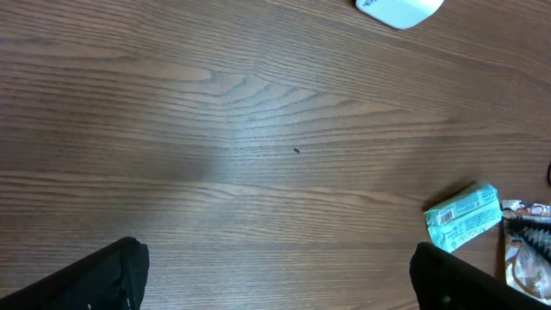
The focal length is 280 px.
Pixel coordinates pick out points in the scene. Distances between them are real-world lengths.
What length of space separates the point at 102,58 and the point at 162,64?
5.4 centimetres

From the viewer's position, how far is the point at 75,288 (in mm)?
66

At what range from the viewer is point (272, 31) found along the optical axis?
322 millimetres

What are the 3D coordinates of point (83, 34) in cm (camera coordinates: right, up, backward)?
(-18.4, 11.5, -26.4)

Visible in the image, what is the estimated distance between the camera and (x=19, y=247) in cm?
26.3

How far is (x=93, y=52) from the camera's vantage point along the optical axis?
0.878 feet

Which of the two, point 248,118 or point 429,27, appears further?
point 429,27

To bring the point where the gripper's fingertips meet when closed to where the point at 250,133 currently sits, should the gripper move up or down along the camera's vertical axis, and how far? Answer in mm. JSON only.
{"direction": "up", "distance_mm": 59}

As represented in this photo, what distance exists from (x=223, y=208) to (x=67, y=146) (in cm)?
16.7

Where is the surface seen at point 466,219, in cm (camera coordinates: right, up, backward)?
(28.5, -9.6, -41.7)

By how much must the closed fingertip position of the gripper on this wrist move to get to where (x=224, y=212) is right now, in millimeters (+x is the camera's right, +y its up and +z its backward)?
(-59, -32, -228)

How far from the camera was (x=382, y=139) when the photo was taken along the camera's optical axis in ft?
1.264

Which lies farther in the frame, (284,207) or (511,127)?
(511,127)

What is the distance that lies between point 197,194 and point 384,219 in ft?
0.860

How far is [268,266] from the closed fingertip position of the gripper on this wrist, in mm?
274

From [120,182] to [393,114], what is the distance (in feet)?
1.143

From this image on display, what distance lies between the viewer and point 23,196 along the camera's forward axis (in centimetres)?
26.0

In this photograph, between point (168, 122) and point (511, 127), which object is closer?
point (168, 122)

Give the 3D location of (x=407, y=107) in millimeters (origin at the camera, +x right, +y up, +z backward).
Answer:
(185, 68, -394)

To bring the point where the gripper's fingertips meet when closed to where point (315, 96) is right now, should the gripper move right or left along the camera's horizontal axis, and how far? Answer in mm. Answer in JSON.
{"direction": "right", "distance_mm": 49}

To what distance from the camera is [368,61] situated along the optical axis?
0.367m

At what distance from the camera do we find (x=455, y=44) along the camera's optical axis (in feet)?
1.351

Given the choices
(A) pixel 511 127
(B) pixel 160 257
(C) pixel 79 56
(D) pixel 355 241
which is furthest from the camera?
(A) pixel 511 127

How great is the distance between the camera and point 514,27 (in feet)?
1.472

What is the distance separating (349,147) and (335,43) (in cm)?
13.3

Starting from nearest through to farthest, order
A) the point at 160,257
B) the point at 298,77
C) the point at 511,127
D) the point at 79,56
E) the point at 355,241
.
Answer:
1. the point at 79,56
2. the point at 160,257
3. the point at 298,77
4. the point at 355,241
5. the point at 511,127

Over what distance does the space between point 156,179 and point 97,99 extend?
9.7 centimetres
